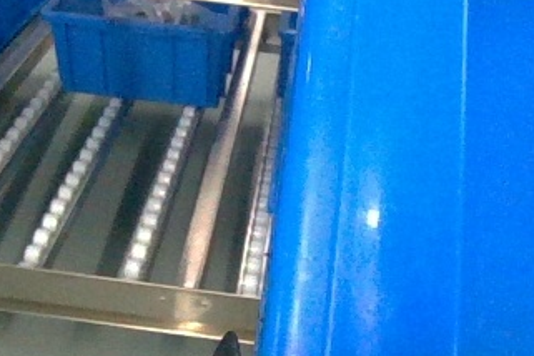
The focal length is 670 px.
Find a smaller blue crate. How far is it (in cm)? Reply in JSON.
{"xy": [132, 59], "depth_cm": 115.8}
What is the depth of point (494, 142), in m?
0.262
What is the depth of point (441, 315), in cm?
7.4
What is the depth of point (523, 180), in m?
0.260
